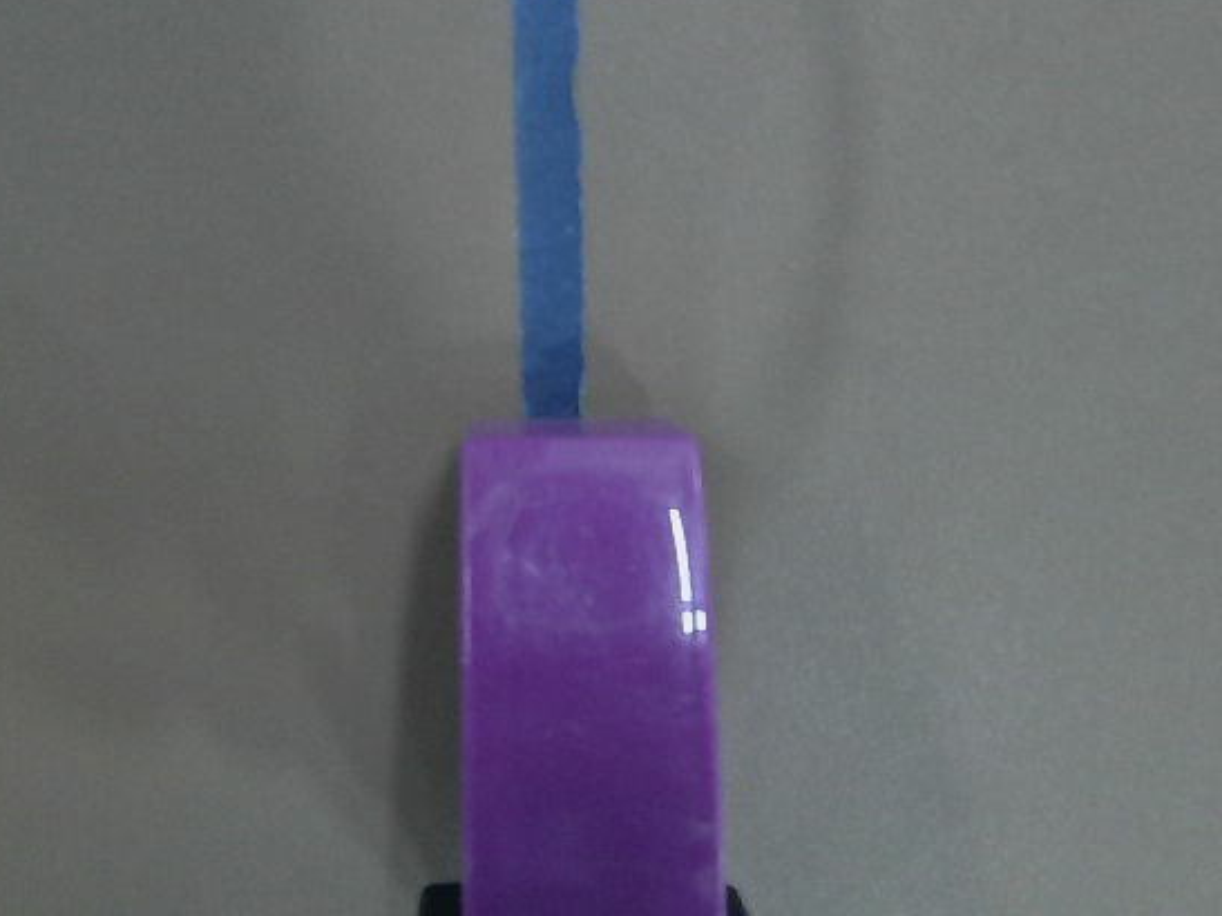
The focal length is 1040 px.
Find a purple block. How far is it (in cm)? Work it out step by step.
Pixel: (588, 660)
Opposite edges: (463, 670), (713, 668)
Span in the image = √((713 − 463)² + (670 − 668)²) = 250 px
True span ≈ 3.2 cm
Distance from the camera = focal length × true span / span in the image = 1040 × 3.2 / 250 = 13.3 cm
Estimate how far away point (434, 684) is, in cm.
16.7
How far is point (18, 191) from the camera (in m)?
0.156
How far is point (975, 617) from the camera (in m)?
0.164
